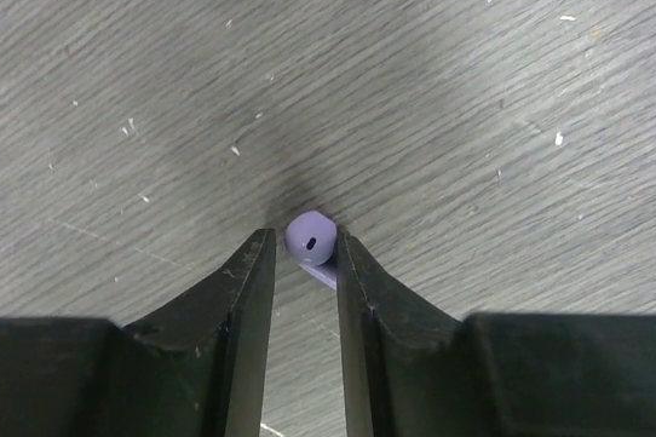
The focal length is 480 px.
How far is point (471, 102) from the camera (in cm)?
13.5
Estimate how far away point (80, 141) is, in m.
0.148
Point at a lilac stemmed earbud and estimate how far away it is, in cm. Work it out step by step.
Pixel: (311, 234)
Endpoints: (310, 272), (311, 210)
Apparent size = sqrt((311 - 310)**2 + (272 - 210)**2) = 62 px
Physical size ~ 2.0 cm
Depth = focal length * physical size / apparent size = 480 * 2.0 / 62 = 15.5 cm
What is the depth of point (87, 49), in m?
0.138
